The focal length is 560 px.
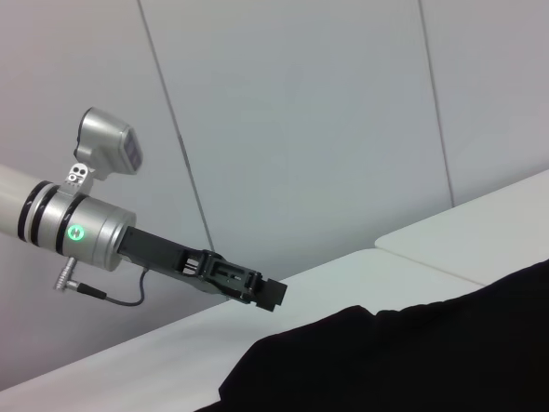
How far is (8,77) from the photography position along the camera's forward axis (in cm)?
69.4

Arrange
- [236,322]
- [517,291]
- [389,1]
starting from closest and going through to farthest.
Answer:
[517,291] → [236,322] → [389,1]

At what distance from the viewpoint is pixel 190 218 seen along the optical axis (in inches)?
31.61

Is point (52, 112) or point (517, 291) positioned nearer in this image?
point (517, 291)

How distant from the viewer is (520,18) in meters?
0.899

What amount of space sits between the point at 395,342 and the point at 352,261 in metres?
0.271

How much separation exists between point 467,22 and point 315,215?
14.77 inches

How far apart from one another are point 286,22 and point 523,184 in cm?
46.1

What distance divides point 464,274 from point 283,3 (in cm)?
43.1

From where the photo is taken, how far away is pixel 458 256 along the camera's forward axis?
2.343ft

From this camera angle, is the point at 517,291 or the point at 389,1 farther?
the point at 389,1

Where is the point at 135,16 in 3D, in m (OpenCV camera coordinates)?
(-0.176, -0.240, 0.722)

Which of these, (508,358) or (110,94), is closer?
(508,358)

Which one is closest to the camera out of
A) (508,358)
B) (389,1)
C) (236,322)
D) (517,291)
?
(508,358)

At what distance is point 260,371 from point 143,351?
0.212 meters

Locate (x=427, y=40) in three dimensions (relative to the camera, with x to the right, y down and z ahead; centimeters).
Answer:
(23.0, -25.0, 85.7)

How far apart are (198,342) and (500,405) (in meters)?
0.358

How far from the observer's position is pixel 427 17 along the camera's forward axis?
0.848 meters

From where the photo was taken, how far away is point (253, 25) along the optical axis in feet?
2.529

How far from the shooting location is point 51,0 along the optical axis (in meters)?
0.688

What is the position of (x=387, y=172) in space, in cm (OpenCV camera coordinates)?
(17.7, -5.3, 88.4)

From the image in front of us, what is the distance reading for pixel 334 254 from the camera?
0.882 m

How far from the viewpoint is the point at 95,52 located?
717 mm
